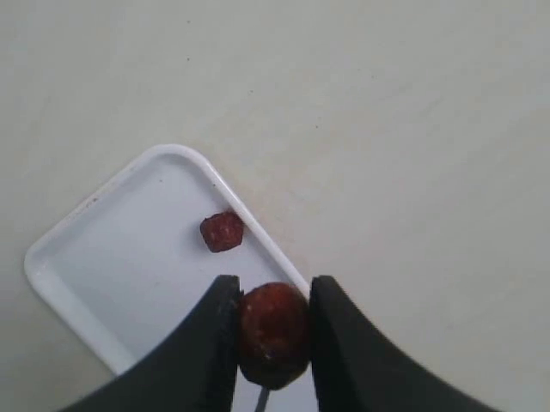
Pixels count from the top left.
Operator: Is it the case that point column 16, row 256 is closer to the camera than point column 447, row 162?
Robot: no
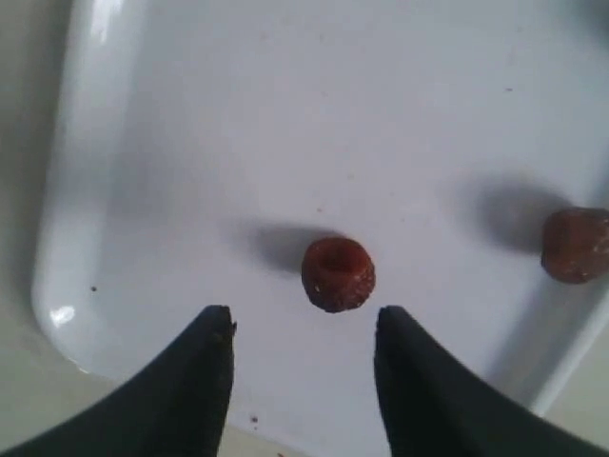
Operator: Is it the case that point column 238, row 317 is closer to the camera than point column 98, row 27?
Robot: no
